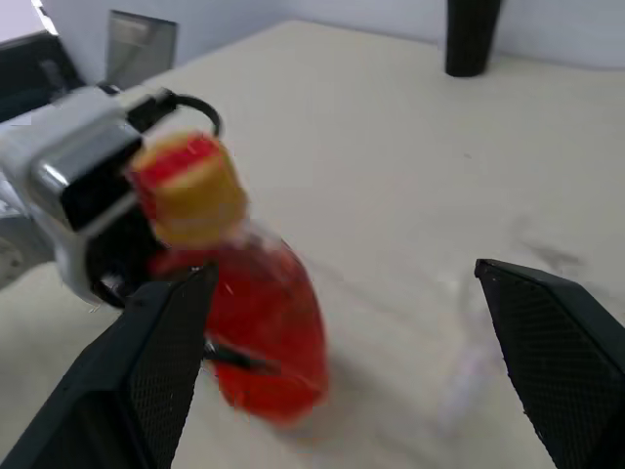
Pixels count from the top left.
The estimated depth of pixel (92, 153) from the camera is 14.0 cm.
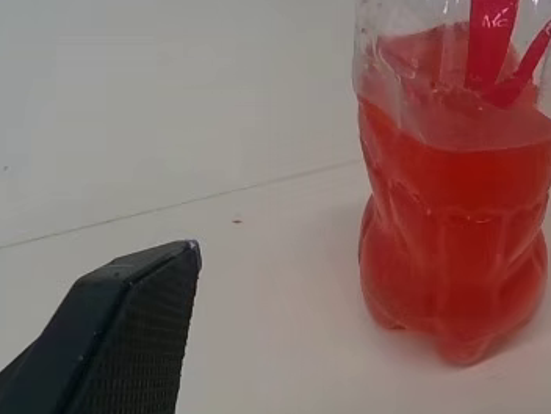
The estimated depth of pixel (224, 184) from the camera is 26.6 cm.
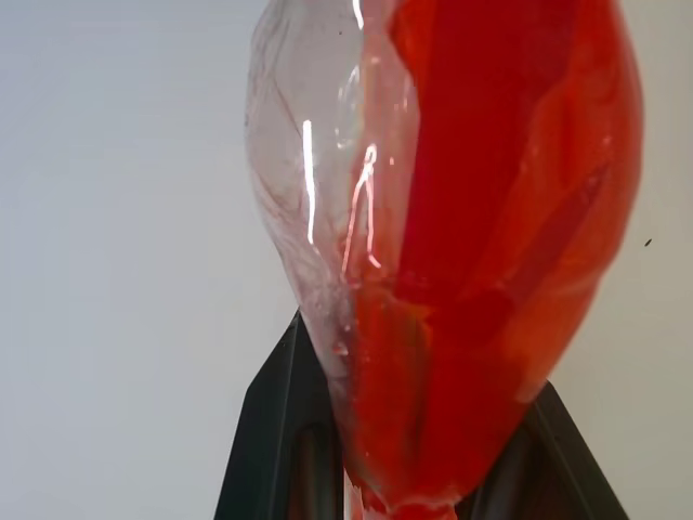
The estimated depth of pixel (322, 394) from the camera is 6.4 cm.
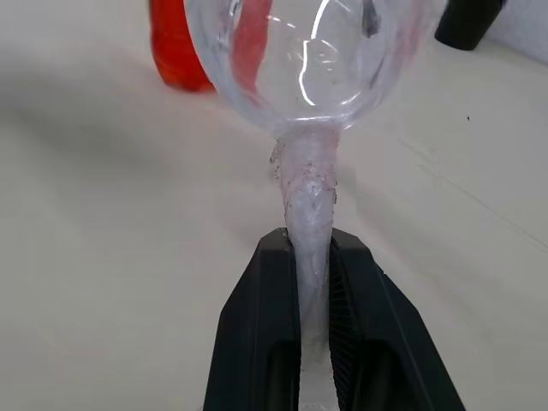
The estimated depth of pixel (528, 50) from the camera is 49.1 cm.
